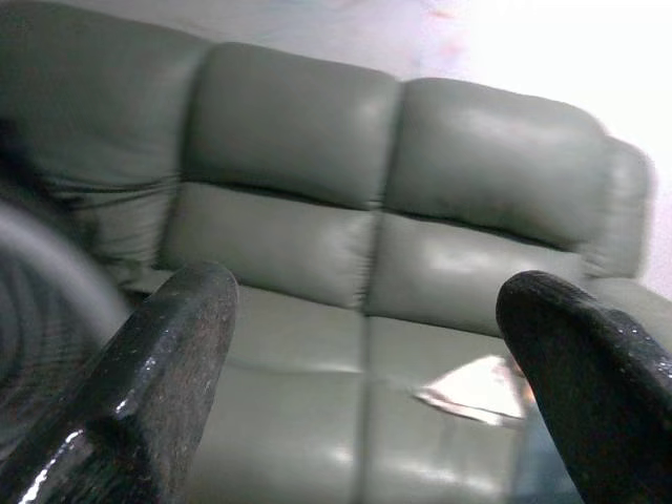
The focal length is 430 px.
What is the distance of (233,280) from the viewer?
0.328 ft

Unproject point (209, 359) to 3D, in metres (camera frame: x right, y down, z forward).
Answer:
(-0.025, 0.021, 0.082)

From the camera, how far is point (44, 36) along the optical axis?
36.41 inches

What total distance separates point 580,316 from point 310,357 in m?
0.768

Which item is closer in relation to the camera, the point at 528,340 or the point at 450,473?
the point at 528,340

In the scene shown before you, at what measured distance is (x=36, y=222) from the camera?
0.773 ft

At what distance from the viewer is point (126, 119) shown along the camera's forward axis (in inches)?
36.21

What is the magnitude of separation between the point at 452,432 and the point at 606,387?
2.256ft

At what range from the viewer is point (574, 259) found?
98.9cm

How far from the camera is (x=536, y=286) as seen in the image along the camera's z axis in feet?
0.291

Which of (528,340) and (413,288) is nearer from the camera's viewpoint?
(528,340)

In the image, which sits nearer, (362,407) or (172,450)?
(172,450)

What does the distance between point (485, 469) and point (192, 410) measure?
0.667m

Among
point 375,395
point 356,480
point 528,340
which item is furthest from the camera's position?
point 375,395

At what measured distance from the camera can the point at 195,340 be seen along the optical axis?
0.241 ft

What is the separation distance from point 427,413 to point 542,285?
0.691 meters

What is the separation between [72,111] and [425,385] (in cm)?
91.7

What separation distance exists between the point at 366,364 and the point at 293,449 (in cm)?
25.6

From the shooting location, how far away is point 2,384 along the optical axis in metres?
0.245

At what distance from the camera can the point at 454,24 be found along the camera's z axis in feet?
3.651

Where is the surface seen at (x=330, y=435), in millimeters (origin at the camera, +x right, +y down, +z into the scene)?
(-14, 274, 633)

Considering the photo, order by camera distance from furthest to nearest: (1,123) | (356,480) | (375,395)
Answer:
(1,123), (375,395), (356,480)

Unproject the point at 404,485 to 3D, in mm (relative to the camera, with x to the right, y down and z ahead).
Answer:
(90, 326, 589)
